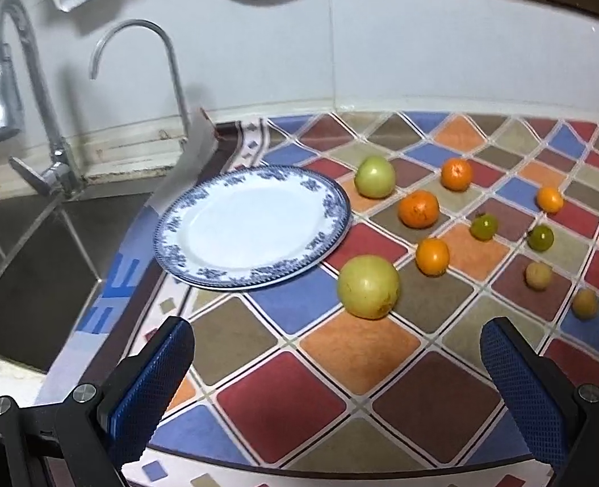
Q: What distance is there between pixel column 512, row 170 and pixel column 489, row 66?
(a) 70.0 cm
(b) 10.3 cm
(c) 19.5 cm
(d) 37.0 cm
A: c
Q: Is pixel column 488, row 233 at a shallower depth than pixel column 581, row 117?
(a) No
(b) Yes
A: b
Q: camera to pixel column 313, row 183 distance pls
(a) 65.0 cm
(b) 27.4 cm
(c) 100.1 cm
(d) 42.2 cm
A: d
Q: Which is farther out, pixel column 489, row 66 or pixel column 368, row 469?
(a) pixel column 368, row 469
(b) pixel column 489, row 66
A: b
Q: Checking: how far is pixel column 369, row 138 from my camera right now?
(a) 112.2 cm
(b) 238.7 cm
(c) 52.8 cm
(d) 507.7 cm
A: c
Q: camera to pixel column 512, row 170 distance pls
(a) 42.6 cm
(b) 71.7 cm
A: a
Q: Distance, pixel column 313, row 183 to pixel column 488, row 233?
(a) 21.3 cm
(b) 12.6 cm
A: a
